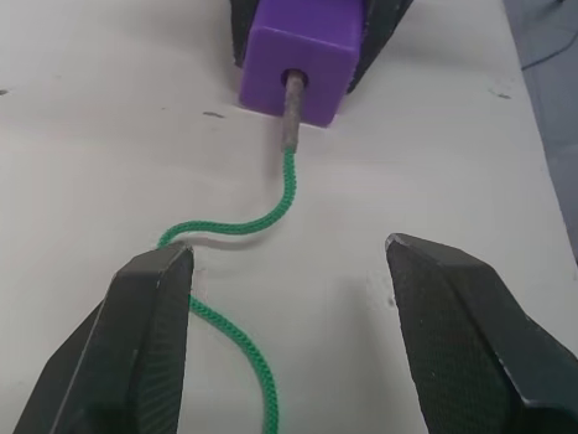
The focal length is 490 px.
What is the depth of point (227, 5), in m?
0.164
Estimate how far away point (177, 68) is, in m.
0.149
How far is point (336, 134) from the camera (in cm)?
14.4
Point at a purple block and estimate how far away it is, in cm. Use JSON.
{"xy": [306, 27], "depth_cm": 12.4}
